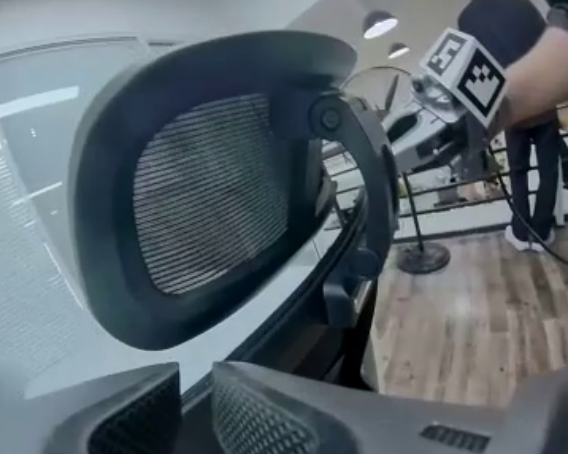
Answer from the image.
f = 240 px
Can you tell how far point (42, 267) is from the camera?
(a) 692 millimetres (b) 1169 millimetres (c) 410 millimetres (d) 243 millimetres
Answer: a
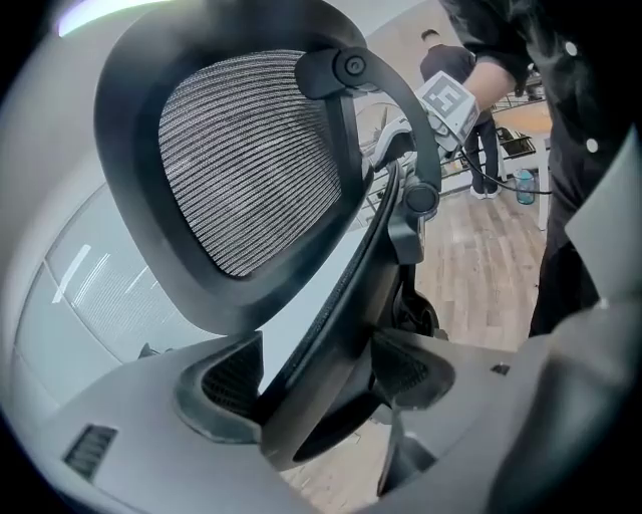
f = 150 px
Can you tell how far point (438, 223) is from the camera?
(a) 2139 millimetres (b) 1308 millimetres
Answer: b
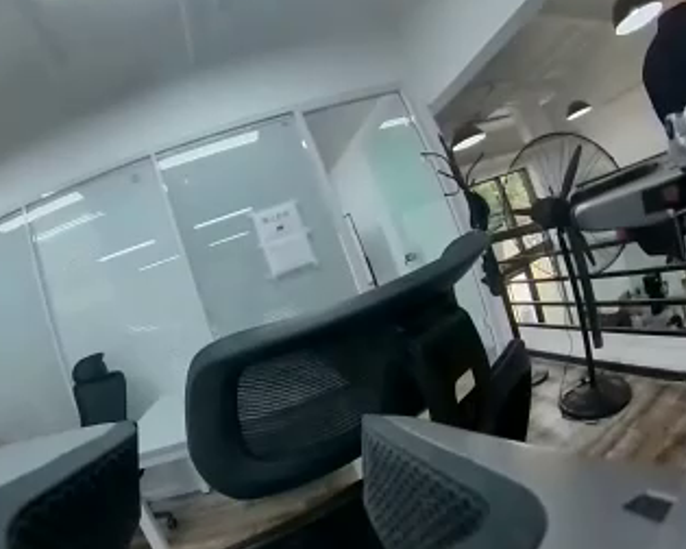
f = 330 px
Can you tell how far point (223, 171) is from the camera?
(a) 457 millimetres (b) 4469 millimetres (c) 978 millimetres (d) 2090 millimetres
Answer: d
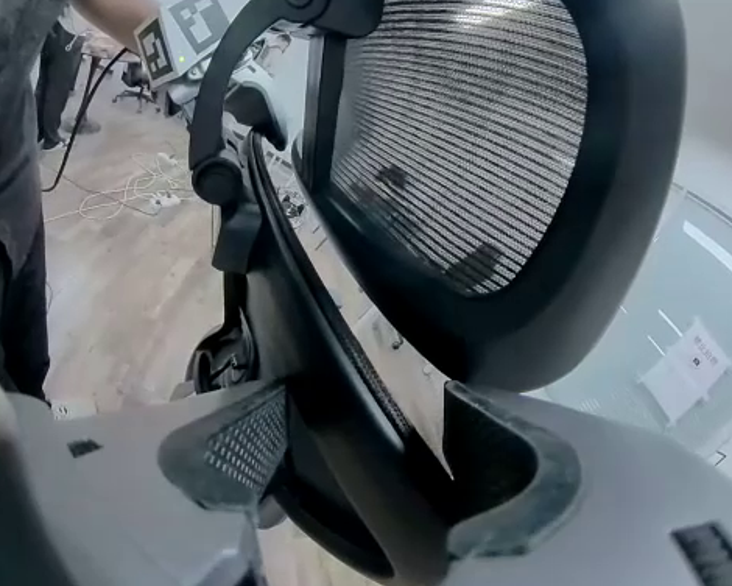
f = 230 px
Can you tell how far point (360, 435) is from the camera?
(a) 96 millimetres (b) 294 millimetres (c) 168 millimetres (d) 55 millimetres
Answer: a
